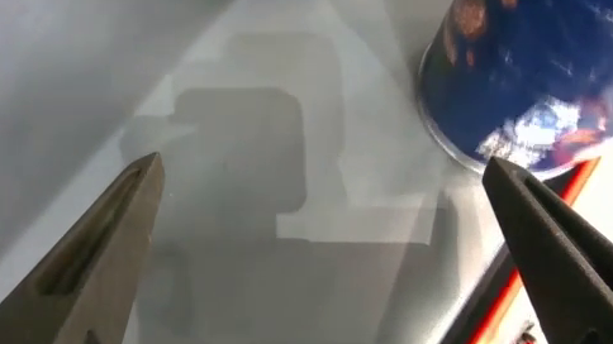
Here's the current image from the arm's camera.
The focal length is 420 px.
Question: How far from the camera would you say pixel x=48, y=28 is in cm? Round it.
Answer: 17 cm

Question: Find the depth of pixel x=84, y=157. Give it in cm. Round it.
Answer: 15 cm

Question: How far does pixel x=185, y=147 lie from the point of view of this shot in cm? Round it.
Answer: 15 cm

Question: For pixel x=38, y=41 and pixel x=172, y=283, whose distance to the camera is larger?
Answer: Pixel x=38, y=41

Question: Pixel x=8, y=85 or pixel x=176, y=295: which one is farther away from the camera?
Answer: Pixel x=8, y=85

